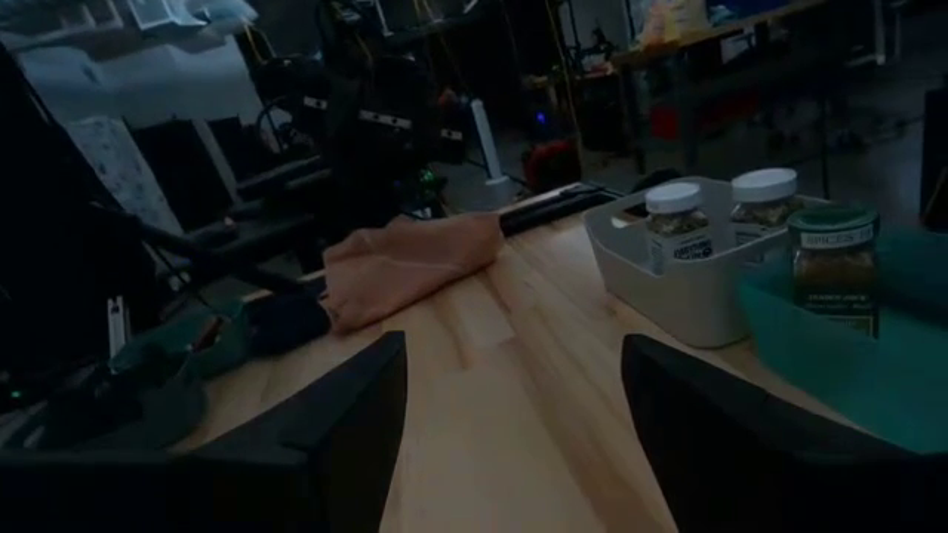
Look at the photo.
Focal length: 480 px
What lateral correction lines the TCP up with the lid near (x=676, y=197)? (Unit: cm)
right by 15.1
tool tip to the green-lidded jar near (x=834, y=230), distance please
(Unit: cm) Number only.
25.4
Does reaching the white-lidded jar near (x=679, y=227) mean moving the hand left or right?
right
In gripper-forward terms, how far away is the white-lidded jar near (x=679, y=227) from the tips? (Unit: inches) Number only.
11.5
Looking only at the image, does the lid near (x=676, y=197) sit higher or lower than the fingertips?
higher
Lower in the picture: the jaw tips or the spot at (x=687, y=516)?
the spot at (x=687, y=516)
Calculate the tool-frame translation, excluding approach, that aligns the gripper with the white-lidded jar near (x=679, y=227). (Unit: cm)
right by 15.6, down by 5.2
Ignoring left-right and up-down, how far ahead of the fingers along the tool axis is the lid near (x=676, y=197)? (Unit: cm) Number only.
29.4
